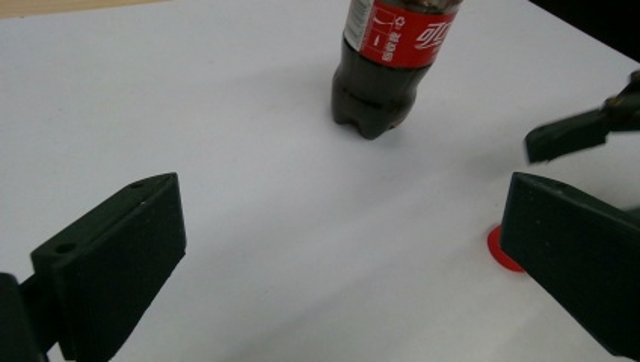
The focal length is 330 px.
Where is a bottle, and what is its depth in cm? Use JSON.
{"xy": [396, 29], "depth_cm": 17.9}
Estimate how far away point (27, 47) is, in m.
0.25
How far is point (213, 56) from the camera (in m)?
0.28
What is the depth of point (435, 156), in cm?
25.1
